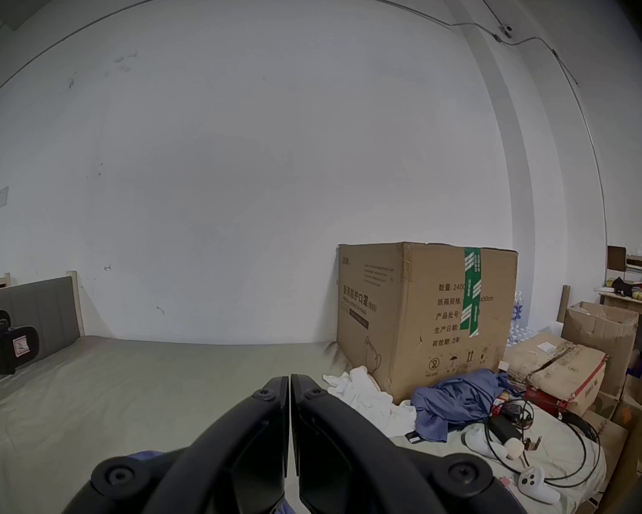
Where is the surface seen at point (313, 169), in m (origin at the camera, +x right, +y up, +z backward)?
(-0.032, 0.447, -1.173)

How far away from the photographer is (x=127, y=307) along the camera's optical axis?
3.211 feet

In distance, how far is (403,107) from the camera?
50.23 inches

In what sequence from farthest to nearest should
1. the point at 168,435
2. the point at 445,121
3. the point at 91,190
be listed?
the point at 445,121
the point at 91,190
the point at 168,435

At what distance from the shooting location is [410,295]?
61.0cm

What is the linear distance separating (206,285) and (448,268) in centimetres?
103.3

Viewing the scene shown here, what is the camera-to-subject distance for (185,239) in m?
1.048

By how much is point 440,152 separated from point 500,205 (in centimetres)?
65.0

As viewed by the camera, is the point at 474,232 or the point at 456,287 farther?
the point at 474,232

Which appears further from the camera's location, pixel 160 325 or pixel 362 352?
pixel 160 325

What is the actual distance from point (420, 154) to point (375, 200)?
446 millimetres

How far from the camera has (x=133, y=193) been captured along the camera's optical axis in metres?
0.975

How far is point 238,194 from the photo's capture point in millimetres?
1099

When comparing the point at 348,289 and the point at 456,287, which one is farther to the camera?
the point at 348,289

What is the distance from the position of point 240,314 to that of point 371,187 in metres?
0.948

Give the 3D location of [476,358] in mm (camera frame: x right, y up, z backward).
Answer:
(554, -336, -676)

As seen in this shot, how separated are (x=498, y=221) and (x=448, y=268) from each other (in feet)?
4.207

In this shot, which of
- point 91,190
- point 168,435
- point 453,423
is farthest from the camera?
point 91,190

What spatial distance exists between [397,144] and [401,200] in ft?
1.092

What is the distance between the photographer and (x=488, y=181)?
56.01 inches

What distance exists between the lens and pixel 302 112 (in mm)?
1154

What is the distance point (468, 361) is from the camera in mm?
667

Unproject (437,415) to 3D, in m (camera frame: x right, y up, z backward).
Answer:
(0.339, -0.426, -0.519)
